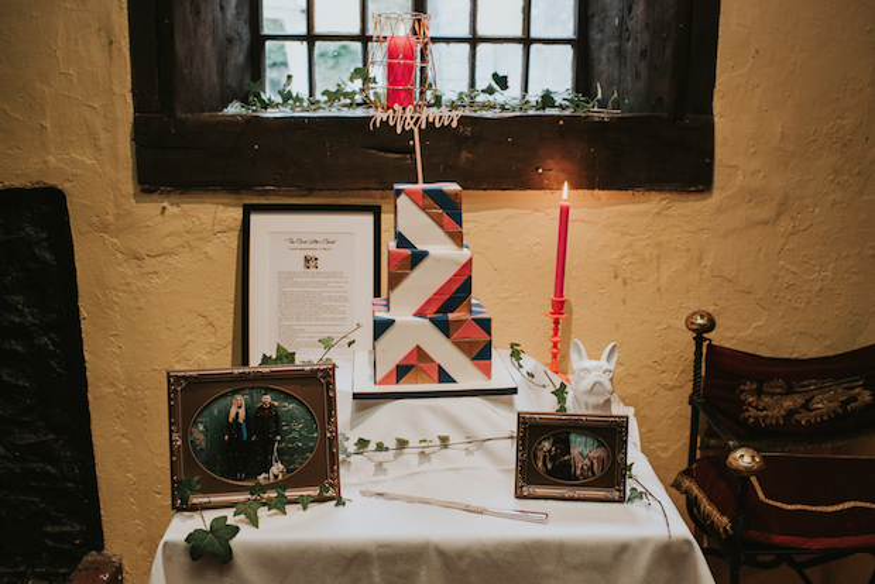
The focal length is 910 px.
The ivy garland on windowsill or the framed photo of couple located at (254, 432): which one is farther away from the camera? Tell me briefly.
The farther one is the ivy garland on windowsill.
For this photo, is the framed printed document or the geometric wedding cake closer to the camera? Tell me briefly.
The geometric wedding cake, it seems.
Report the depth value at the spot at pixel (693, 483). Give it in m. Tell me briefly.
The camera is 1.87 m from the spot at pixel (693, 483).
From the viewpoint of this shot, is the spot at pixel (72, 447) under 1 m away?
No
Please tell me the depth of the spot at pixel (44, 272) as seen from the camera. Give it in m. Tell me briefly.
Its depth is about 1.95 m.
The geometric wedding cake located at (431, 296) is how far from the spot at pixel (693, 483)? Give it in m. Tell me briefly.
About 0.69 m.
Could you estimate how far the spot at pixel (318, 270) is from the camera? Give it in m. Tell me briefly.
That's 1.99 m.
